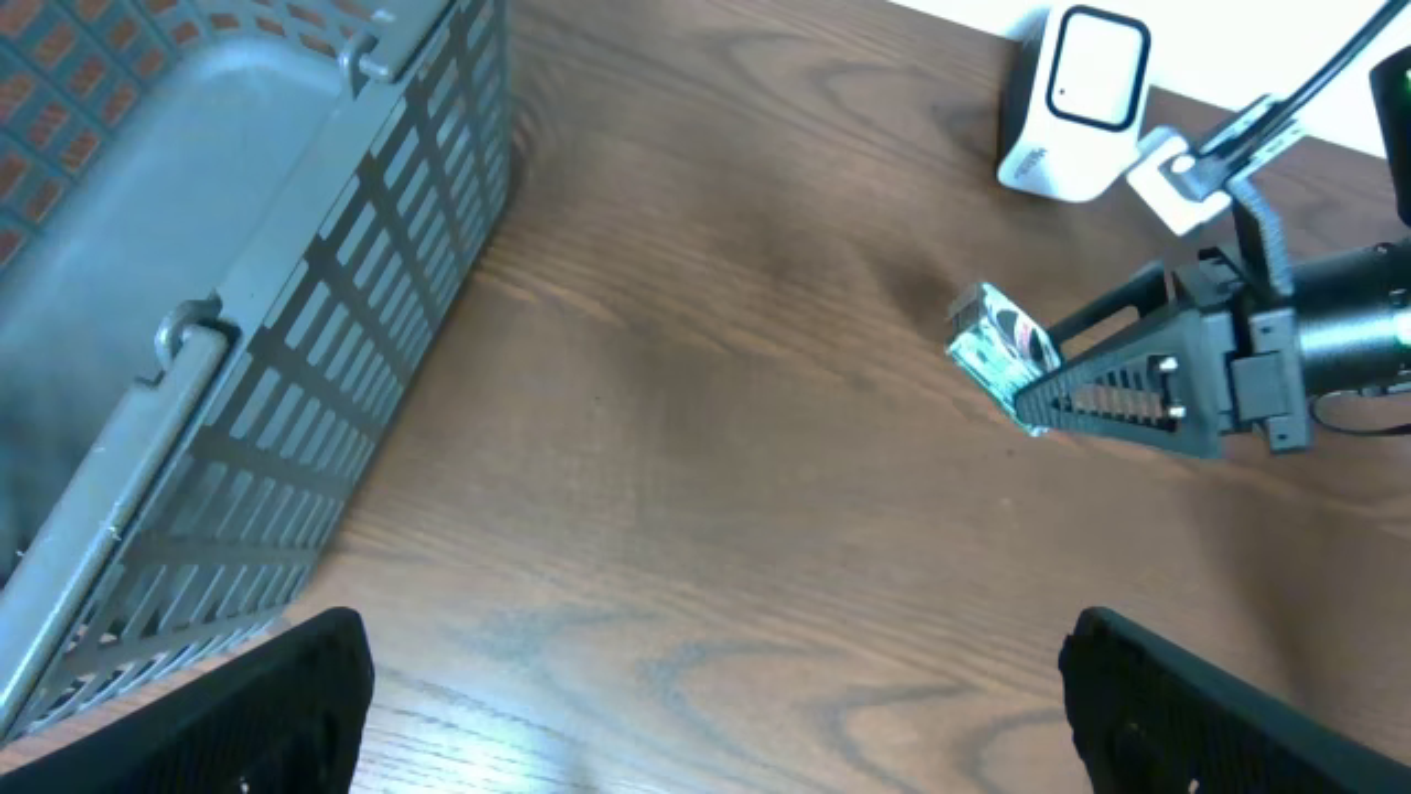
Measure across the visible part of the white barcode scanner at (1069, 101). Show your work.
Real size ≈ 10.1 cm
Endpoints: (1006, 91), (1143, 114)
Apparent size = √((1143 - 1006)² + (114 - 91)²) = 139 px
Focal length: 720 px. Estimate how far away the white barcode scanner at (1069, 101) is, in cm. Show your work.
Depth = focal length · real size / apparent size = 720 · 10.1 / 139 = 52.3 cm
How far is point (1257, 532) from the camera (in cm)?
53.5
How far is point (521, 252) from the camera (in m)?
0.51
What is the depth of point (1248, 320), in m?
0.28
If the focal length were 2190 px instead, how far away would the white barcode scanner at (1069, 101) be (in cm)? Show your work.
Depth = focal length · real size / apparent size = 2190 · 10.1 / 139 = 159.1 cm
